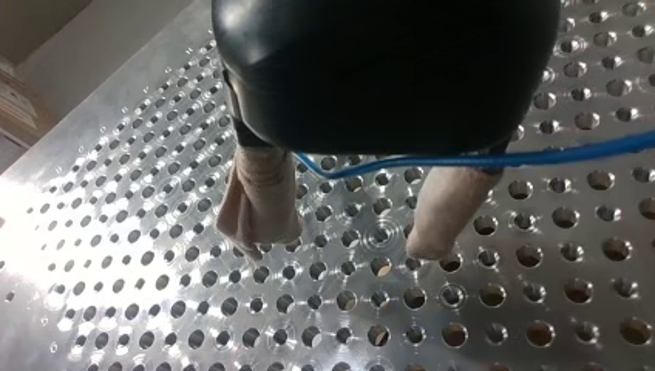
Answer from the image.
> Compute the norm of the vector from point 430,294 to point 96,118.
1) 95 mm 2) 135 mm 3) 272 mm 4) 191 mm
3)
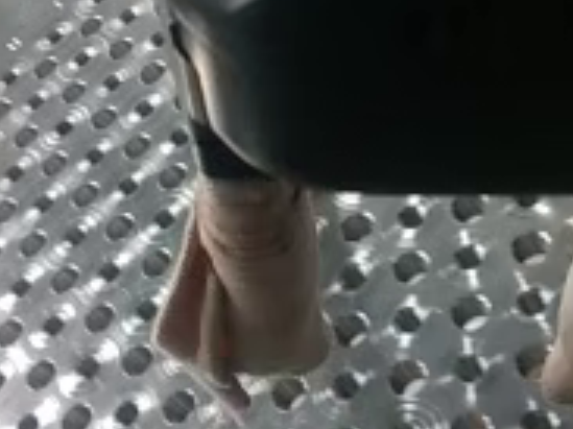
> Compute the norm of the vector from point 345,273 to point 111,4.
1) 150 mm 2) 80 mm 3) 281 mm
1)
